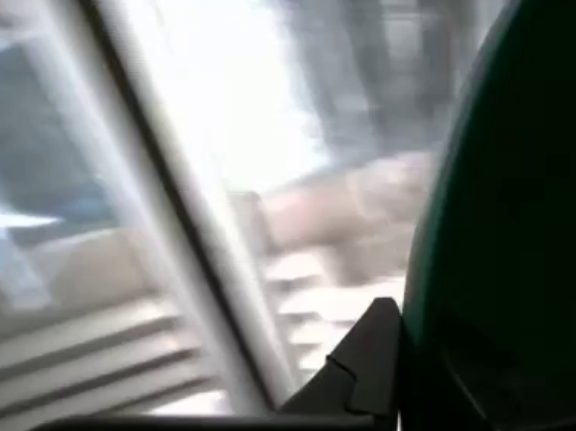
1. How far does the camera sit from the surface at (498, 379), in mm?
65 mm
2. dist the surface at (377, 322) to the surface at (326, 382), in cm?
2.5 cm
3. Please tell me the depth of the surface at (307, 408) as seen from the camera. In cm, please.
5.9 cm
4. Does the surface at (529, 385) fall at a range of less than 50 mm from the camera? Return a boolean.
false
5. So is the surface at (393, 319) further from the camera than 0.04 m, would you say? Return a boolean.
true
